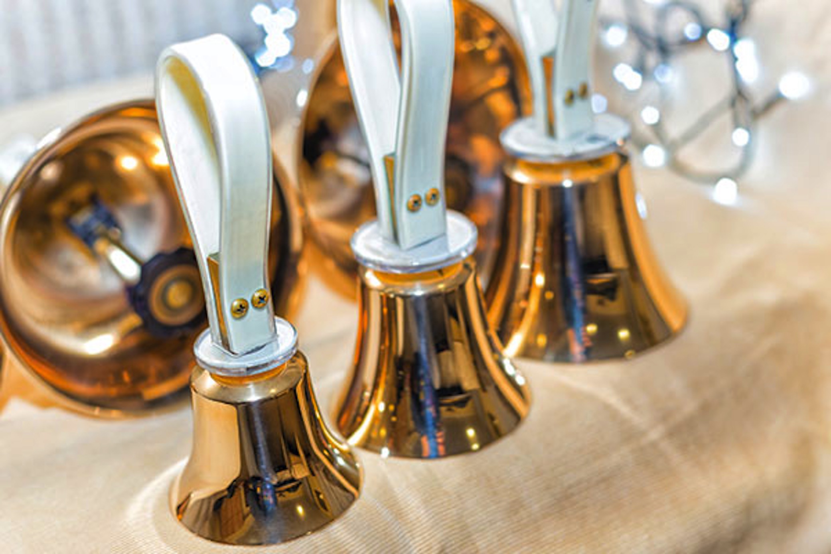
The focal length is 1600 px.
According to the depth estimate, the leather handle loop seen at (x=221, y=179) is 62.1 cm from the camera.
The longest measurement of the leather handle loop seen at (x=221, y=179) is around 12.5 cm.
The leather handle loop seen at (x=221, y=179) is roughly 3.8 cm across.
